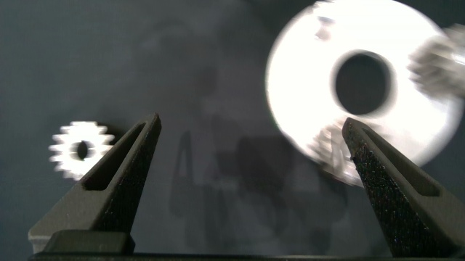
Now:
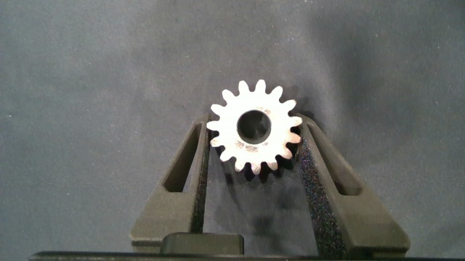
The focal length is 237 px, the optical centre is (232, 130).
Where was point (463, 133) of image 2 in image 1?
[259, 128]
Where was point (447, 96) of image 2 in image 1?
[241, 107]
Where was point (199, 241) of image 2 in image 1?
on the gripper
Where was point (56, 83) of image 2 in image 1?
out of view
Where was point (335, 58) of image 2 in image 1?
[165, 103]
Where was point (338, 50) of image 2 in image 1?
[166, 97]
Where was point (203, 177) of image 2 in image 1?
on the gripper
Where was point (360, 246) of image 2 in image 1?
on the gripper
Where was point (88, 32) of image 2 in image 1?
out of view
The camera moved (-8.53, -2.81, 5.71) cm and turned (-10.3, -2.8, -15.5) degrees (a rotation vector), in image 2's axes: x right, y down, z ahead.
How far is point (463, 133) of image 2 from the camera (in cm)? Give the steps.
Match in image 1: (259, 128)
Lens distortion: small
With the camera's turn undone = (259, 128) rotated by (10.3, 2.8, 15.5) degrees = (277, 94)
Shift in x = 277 - 463 = -186 px
Pixels from centre = 277 - 232 = 45 px
Depth = (focal length * move right - pixels from centre * move ahead) / shift = (237 * (-8.53) - 45 * 5.71) / (-186) = (-2021.61 - 256.95) / (-186) = -2278.56 / (-186) = 12.3 cm
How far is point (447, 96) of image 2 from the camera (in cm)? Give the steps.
Match in image 1: (241, 107)
Lens distortion: small
With the camera's turn undone = (241, 107) rotated by (10.3, 2.8, 15.5) degrees = (265, 68)
Shift in x = 265 - 447 = -182 px
Pixels from centre = 265 - 232 = 33 px
Depth = (focal length * move right - pixels from centre * move ahead) / shift = (237 * (-8.53) - 33 * 5.71) / (-182) = (-2021.61 - 188.43) / (-182) = -2210.04 / (-182) = 12.1 cm
